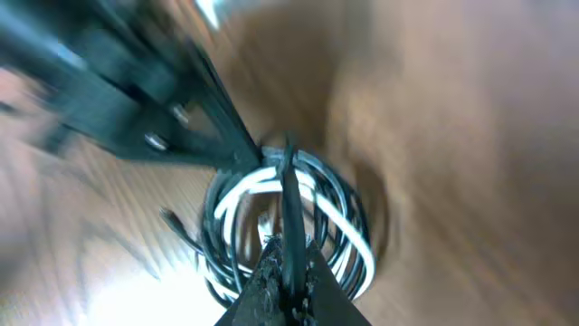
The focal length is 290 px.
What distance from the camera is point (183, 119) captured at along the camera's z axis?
6.02 inches

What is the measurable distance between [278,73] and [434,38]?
14.9 cm

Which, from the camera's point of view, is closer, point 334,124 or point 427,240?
point 427,240

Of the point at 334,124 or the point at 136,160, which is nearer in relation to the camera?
the point at 136,160

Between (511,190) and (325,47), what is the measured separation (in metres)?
0.201

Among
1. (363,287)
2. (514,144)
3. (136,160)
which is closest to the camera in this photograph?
(136,160)

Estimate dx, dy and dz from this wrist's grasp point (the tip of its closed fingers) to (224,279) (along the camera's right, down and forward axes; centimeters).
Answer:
(-4.4, 4.9, 11.4)

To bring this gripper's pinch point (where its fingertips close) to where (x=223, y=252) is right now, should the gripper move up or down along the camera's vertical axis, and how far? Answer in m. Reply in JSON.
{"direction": "down", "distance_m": 0.029}

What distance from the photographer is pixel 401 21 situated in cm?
28.1

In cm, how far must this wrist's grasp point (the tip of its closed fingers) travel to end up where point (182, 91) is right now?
9.5

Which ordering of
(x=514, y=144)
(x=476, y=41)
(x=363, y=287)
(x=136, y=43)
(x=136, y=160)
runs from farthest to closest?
(x=476, y=41)
(x=514, y=144)
(x=363, y=287)
(x=136, y=160)
(x=136, y=43)

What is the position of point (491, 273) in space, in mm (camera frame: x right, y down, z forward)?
(149, 82, 212)

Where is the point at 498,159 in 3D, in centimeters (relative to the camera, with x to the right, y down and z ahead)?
(16.9, -0.1, 23.2)

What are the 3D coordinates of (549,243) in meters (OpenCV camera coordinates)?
(0.190, 0.059, 0.211)

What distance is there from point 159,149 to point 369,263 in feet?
0.503

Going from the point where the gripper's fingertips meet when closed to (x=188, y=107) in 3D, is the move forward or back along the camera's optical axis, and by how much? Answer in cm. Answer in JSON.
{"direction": "forward", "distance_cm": 5.3}

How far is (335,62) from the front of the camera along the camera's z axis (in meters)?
0.280

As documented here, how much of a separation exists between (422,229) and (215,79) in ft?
0.614

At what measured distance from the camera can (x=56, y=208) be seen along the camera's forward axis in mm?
290

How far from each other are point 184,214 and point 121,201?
0.221 ft

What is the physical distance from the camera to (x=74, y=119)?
4.53 inches

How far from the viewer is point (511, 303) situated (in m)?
0.205

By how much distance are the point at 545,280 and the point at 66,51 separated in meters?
0.313

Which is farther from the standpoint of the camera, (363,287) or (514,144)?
(514,144)

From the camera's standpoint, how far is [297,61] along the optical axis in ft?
0.944

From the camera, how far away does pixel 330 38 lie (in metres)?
0.289

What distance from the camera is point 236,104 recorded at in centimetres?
28.6
